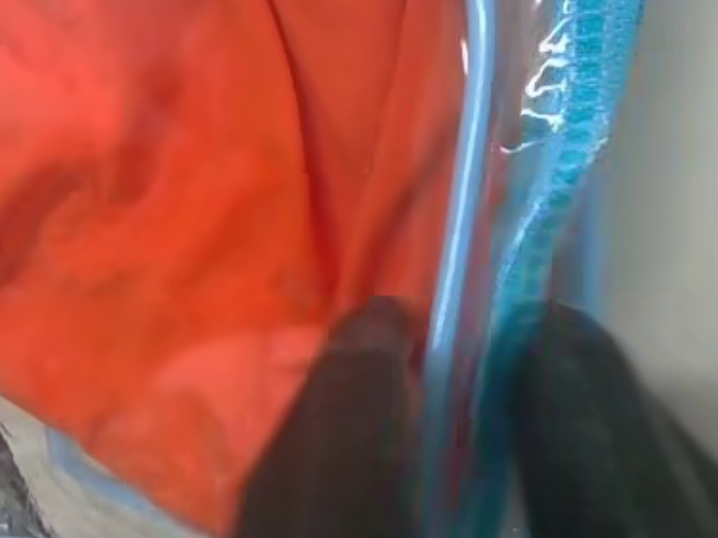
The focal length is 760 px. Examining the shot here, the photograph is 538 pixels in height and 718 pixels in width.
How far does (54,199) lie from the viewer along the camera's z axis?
14.9 cm

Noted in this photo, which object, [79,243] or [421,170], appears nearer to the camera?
[421,170]

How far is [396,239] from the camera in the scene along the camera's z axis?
104 mm

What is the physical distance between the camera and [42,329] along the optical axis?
0.508 ft

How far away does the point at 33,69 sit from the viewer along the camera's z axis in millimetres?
148

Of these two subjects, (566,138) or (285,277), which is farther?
(285,277)

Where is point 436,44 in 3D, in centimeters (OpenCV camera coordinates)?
(1.0, -2.9, 9.8)

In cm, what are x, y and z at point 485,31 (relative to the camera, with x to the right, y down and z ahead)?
(1.5, -2.8, 8.7)

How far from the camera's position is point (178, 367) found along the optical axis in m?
0.14

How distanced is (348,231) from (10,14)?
8.7 centimetres

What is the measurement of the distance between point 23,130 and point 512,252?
0.11m

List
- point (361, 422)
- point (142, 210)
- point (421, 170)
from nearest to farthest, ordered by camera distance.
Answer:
point (361, 422), point (421, 170), point (142, 210)

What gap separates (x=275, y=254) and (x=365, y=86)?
0.102 feet

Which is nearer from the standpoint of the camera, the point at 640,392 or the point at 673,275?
the point at 640,392

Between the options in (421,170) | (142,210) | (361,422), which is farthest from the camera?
(142,210)

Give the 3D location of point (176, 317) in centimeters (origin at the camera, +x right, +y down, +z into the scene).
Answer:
(-3.3, 0.9, 13.6)

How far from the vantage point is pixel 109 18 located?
0.452ft

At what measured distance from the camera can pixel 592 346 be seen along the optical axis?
7.8 cm

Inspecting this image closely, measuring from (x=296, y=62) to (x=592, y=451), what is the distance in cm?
7.5

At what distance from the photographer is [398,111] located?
10.2cm

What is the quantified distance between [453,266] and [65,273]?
0.306 feet

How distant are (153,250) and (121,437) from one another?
0.04 m

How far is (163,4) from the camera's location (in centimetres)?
13.2
